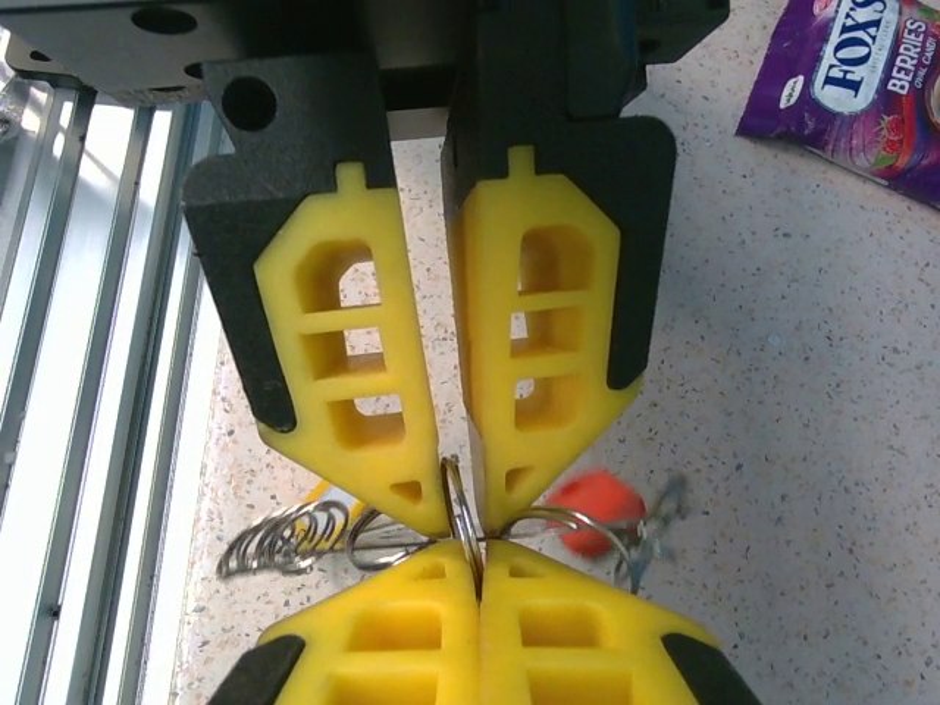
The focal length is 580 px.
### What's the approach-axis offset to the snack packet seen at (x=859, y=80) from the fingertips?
0.289 m

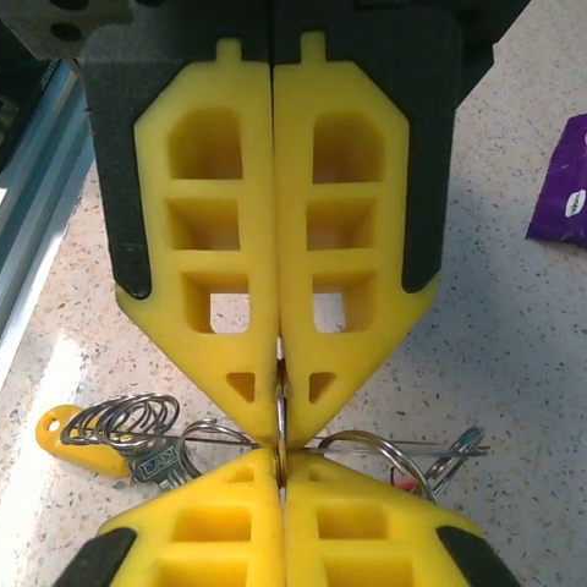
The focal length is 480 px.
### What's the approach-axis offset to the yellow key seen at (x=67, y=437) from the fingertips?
0.082 m

